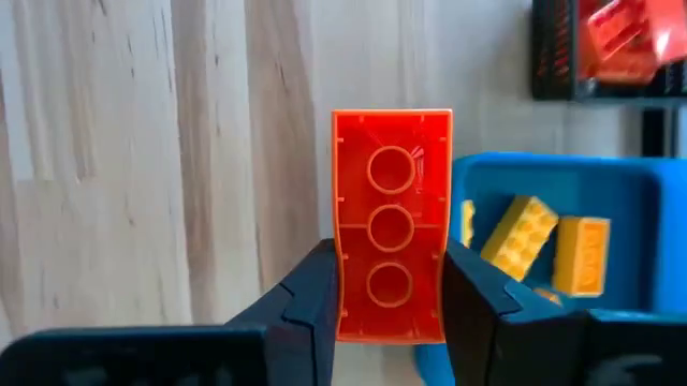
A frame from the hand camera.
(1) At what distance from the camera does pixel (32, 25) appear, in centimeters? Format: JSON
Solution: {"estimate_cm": 18.9}
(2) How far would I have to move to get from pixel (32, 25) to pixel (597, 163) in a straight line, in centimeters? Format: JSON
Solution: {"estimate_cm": 39.7}
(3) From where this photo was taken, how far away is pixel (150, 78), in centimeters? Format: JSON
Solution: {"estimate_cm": 20.7}
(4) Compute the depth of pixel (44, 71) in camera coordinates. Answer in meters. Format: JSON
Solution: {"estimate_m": 0.192}
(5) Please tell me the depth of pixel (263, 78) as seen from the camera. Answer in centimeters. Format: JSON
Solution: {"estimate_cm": 22.6}
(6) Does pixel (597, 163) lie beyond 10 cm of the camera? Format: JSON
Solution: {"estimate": true}
